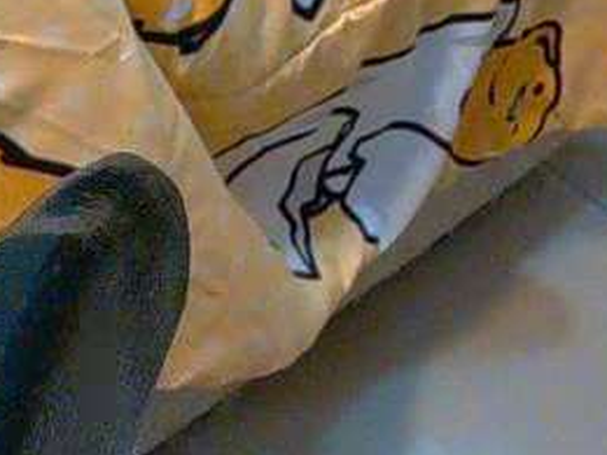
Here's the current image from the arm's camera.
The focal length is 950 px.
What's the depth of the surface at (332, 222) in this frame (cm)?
roughly 62.7cm
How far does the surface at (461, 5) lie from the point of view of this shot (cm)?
roughly 56.7cm
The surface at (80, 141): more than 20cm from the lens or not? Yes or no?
yes
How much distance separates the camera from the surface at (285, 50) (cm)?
roughly 46.8cm
